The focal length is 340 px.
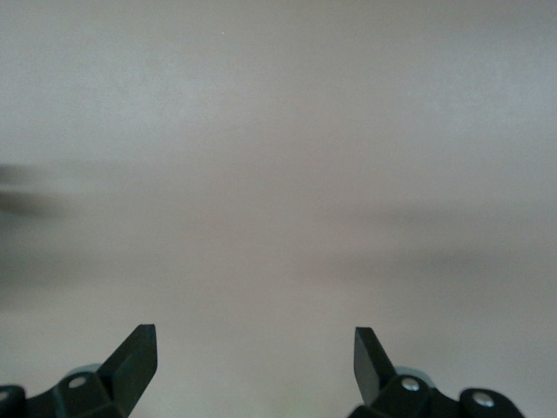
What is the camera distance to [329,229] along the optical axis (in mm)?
556

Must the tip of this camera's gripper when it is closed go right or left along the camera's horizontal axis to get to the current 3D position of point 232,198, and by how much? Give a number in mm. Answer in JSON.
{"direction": "left", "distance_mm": 67}

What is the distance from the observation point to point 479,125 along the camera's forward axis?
0.51m

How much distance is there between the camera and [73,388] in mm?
101

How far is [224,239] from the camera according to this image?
0.56 metres

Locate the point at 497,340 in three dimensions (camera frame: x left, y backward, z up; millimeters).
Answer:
(-385, -593, -231)

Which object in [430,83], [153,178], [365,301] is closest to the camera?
[430,83]

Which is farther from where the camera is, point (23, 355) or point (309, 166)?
point (23, 355)

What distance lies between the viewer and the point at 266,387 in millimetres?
626

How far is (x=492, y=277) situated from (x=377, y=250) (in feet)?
0.67

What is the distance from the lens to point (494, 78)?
1.631ft

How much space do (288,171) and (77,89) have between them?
350 millimetres

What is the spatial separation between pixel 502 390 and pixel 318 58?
2.198 ft

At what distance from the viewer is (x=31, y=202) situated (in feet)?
1.83

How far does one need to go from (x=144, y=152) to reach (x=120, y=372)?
47.2 centimetres

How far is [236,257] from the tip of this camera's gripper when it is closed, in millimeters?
412

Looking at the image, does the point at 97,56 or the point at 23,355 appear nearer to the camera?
the point at 97,56

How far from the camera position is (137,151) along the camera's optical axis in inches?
21.07

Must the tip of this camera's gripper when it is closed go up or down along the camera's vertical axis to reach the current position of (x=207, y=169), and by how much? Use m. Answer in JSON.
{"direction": "up", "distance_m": 0.125}

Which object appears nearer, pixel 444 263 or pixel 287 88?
pixel 287 88

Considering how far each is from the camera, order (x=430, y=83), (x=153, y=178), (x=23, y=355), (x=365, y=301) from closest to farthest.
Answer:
(x=430, y=83)
(x=153, y=178)
(x=365, y=301)
(x=23, y=355)

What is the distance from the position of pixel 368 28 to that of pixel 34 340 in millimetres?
781

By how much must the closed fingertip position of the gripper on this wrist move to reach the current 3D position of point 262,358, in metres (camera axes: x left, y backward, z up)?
(0.023, -0.449, -0.210)

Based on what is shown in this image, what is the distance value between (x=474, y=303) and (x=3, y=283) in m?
0.83

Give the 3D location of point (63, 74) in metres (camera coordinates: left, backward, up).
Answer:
(0.332, -0.511, 0.208)

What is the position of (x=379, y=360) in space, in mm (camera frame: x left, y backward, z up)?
(-35, -118, -53)

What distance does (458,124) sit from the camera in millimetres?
513
